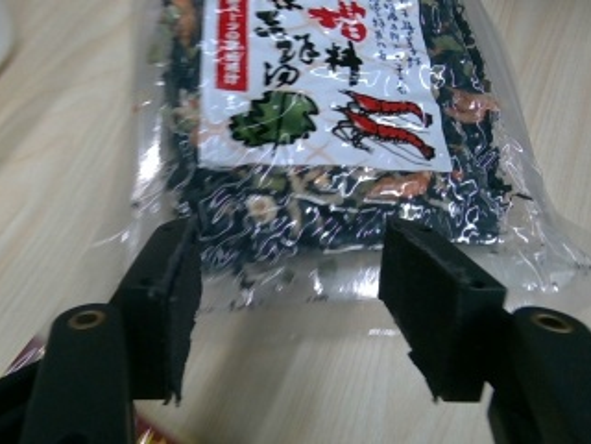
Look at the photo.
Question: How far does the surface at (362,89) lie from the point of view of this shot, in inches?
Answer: Looks like 6.7 in.

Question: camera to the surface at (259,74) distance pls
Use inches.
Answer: About 6.5 in.

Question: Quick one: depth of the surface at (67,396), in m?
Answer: It's roughly 0.049 m from the lens.

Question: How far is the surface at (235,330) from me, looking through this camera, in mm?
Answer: 142 mm.

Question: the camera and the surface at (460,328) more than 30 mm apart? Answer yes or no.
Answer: yes

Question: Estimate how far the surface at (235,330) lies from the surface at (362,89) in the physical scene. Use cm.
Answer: They're about 10.9 cm apart.

